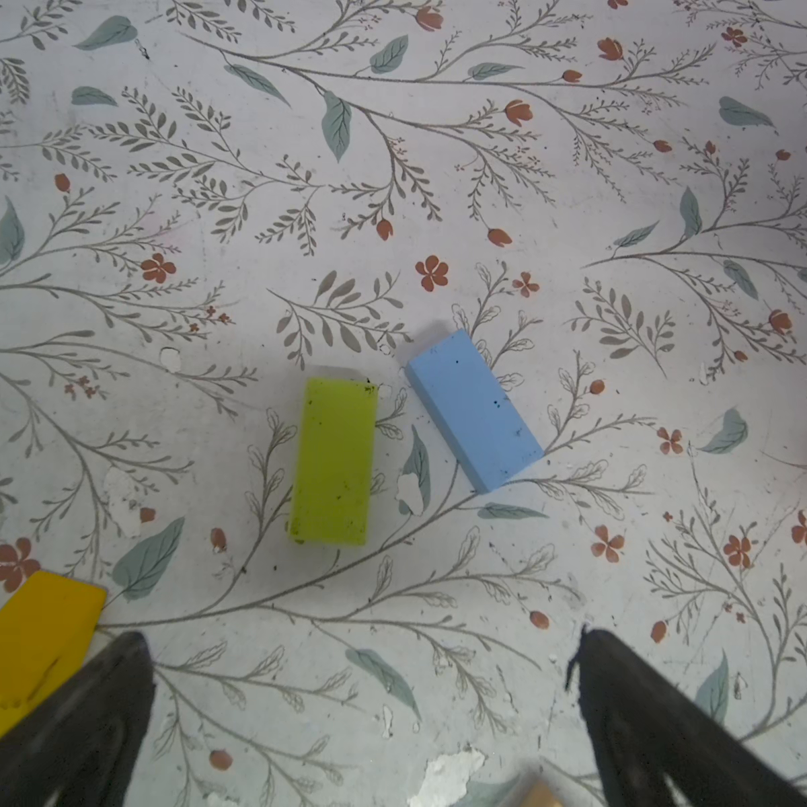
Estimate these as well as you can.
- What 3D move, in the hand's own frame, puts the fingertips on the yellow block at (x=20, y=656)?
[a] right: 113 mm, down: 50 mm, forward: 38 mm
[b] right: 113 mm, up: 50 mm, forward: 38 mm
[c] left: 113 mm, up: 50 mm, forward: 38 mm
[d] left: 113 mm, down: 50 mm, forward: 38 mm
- d
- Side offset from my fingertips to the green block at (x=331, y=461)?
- left: 14 mm
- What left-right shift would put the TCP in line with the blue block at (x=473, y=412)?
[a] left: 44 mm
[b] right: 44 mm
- b
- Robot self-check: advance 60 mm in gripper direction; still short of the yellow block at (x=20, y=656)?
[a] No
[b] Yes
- a
